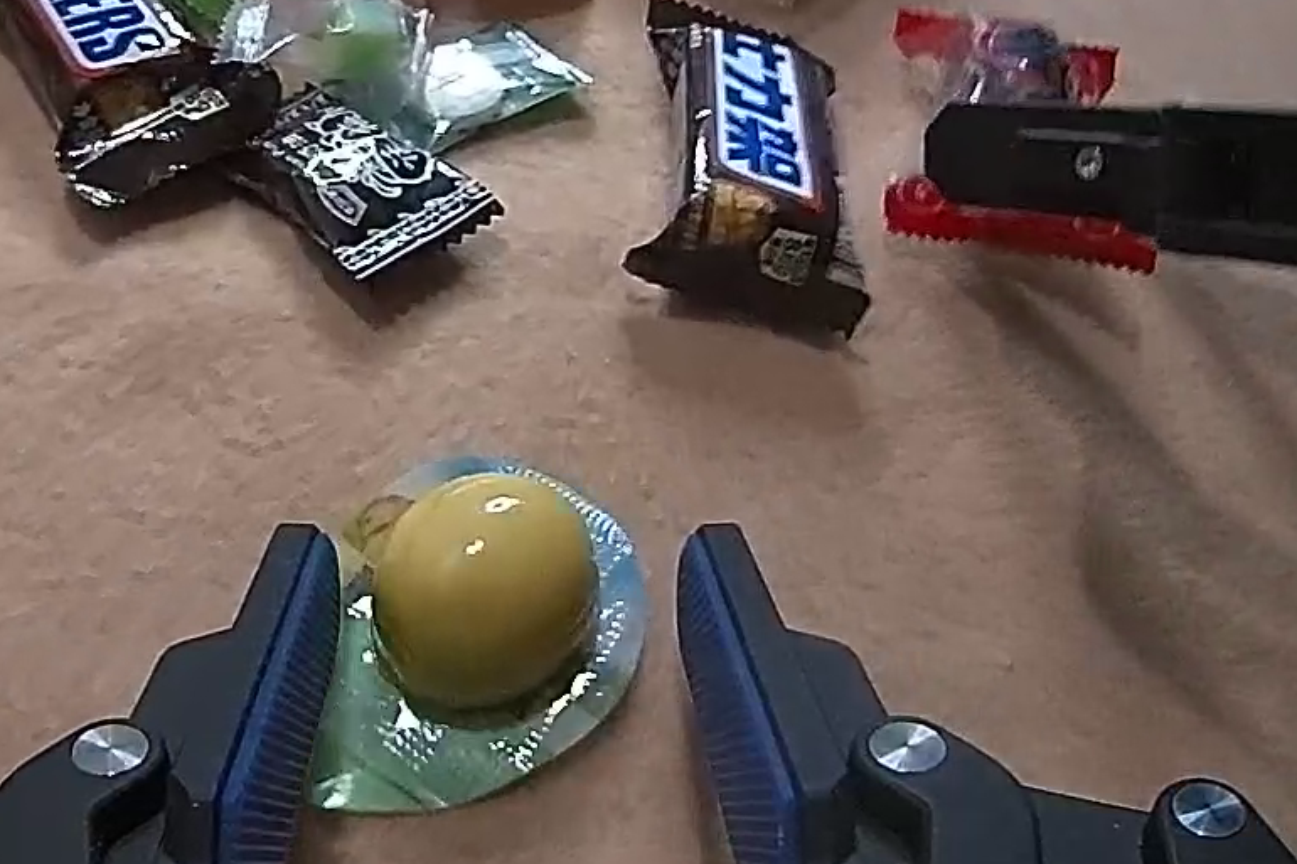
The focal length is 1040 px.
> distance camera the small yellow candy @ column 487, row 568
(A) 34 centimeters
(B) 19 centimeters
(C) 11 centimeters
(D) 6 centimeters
(C)
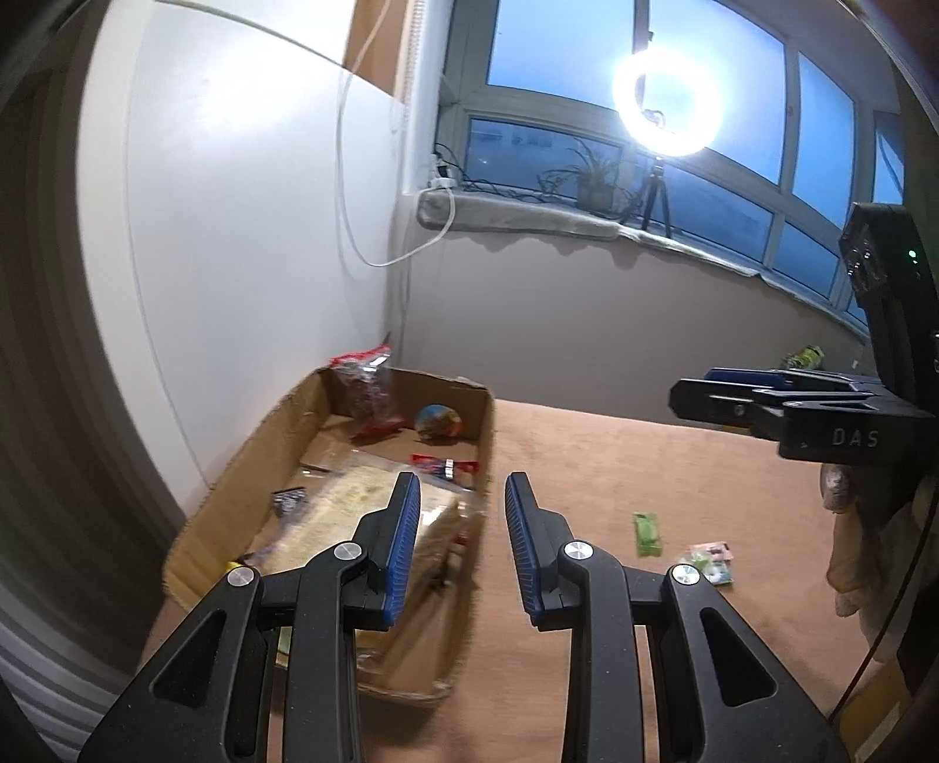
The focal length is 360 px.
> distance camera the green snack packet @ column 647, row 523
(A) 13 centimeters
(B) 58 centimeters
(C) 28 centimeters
(C)
